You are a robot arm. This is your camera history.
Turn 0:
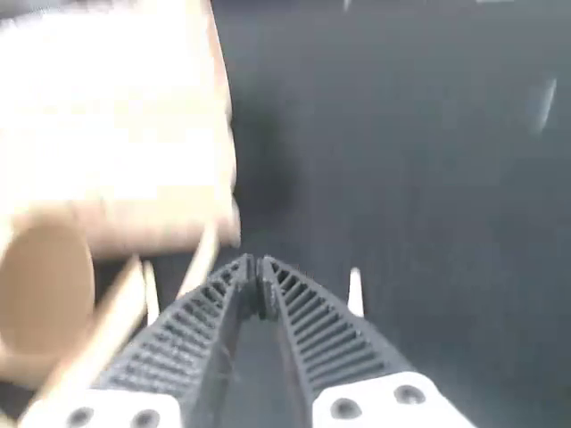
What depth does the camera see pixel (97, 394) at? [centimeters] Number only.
8
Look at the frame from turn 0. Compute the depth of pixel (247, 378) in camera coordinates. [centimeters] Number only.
20
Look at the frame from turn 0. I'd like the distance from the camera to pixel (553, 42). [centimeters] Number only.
33
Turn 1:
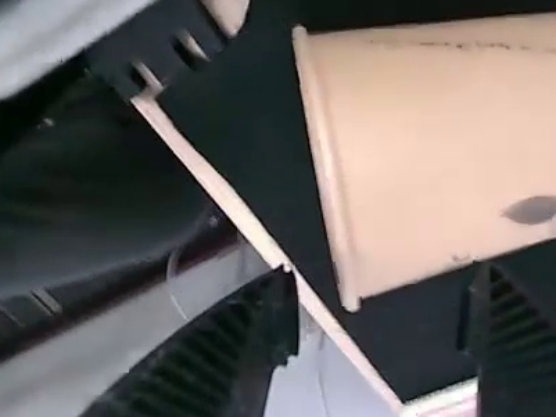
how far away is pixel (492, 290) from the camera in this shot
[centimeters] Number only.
12
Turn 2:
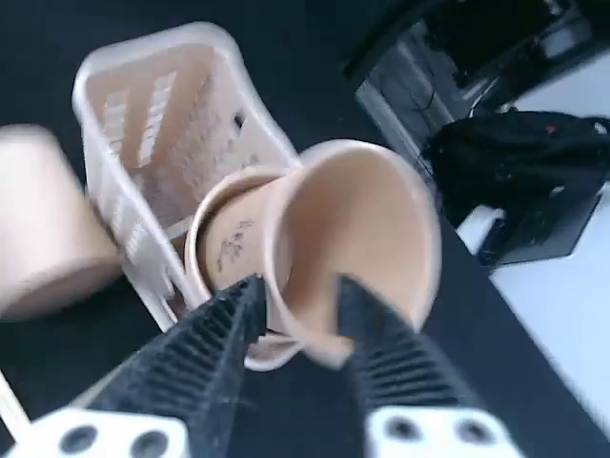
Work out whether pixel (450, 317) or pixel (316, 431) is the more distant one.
pixel (450, 317)
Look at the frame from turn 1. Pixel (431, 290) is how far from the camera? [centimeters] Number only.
25
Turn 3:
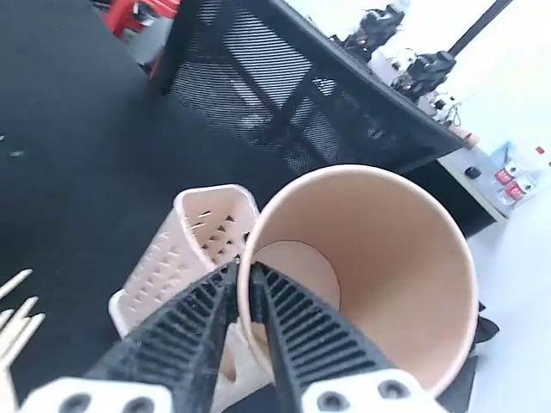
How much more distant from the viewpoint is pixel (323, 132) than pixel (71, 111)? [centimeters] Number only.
14
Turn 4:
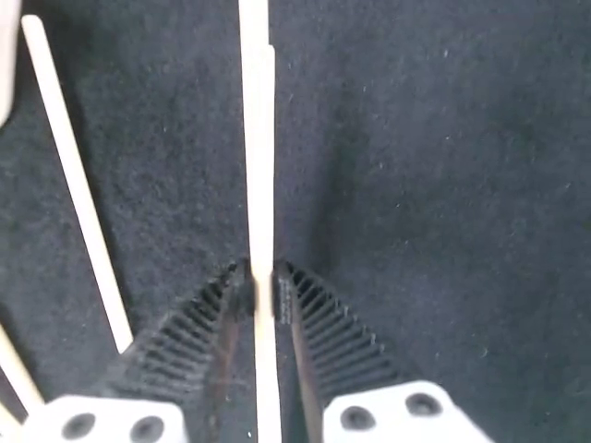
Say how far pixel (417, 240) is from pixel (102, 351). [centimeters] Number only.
12
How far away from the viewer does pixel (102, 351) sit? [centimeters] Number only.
16
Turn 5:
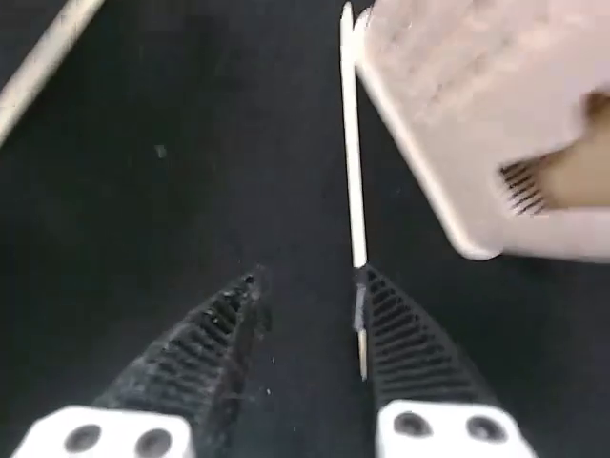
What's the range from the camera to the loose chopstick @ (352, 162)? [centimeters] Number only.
22
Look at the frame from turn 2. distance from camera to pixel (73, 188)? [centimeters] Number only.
27
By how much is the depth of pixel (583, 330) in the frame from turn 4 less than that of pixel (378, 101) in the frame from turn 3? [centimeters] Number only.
37
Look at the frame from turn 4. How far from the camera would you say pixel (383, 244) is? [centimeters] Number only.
15
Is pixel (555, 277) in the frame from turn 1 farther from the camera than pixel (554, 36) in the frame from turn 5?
yes
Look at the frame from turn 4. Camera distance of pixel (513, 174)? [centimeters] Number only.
15
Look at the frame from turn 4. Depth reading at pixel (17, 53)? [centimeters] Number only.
14
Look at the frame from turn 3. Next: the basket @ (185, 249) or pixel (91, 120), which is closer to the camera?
basket @ (185, 249)
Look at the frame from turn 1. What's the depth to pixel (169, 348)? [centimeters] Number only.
11
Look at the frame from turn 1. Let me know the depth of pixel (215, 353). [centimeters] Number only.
11
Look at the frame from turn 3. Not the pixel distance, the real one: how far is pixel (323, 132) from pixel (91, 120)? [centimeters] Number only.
33
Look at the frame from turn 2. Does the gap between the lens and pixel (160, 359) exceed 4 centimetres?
yes
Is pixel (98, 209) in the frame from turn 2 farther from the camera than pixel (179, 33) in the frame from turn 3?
no
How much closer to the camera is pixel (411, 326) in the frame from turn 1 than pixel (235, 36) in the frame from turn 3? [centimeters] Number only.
28
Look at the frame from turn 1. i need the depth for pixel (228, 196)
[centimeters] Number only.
22
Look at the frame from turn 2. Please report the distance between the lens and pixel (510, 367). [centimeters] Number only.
43
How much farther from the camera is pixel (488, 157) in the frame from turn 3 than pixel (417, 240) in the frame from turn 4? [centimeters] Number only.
165
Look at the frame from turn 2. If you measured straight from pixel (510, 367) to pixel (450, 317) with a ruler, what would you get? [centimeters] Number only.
8
